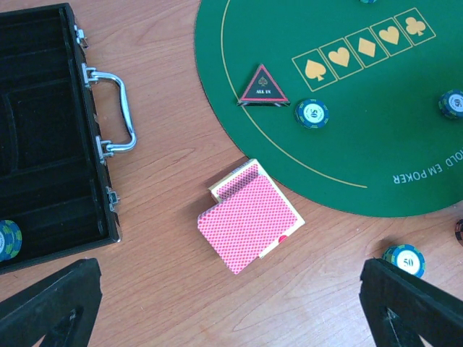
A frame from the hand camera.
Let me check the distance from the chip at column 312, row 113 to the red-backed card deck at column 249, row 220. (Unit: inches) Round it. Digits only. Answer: 6
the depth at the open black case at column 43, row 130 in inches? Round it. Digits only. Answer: 13
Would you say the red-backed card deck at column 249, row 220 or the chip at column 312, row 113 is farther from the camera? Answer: chip
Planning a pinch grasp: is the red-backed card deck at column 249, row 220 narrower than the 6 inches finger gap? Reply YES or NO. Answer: YES
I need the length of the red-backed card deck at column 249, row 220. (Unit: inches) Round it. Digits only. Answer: 4
